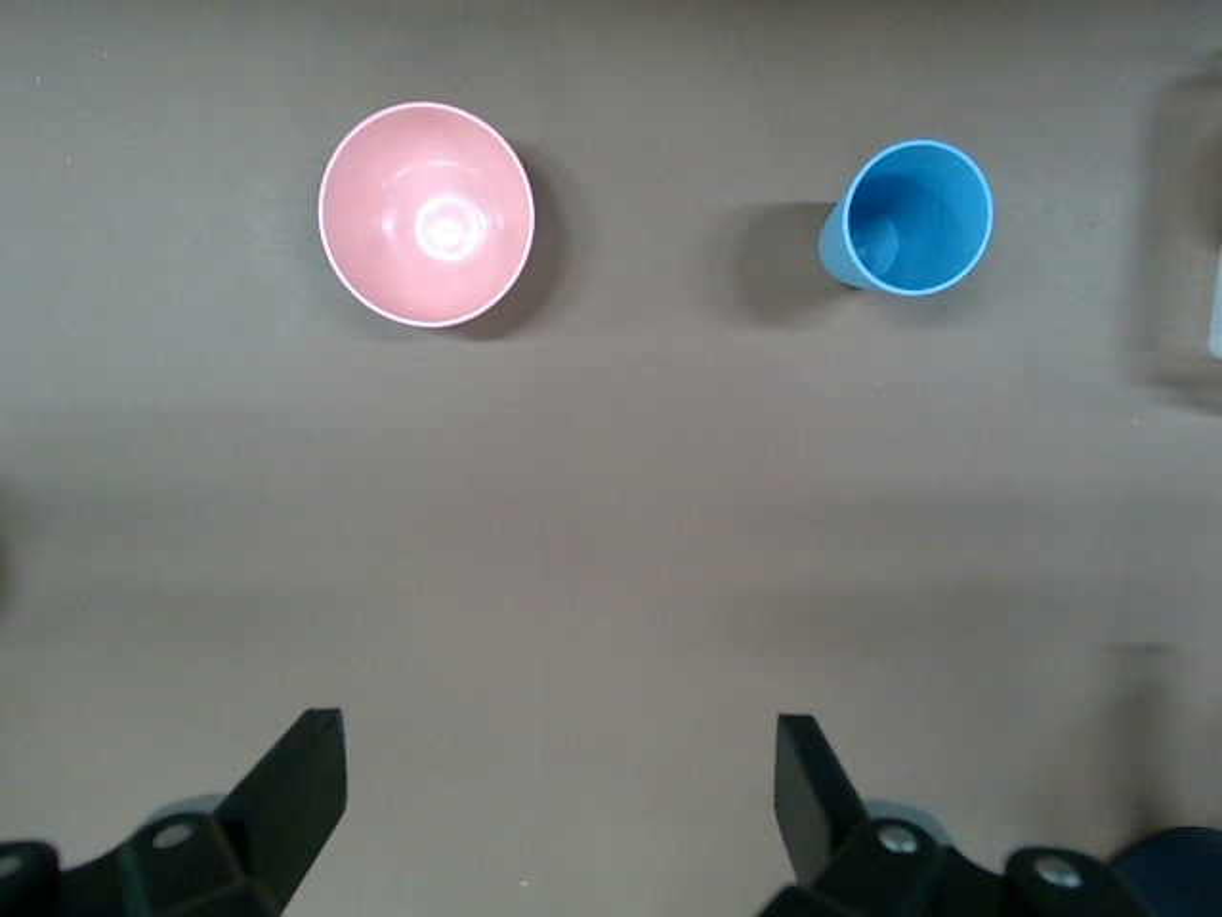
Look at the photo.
Measured across, the pink bowl at (426, 205) comes to 0.135 m.
The vector from the blue cup at (909, 230) to the pink bowl at (426, 205) has a length of 0.325 m.
The estimated depth of the pink bowl at (426, 205) from the camera is 0.504 m.
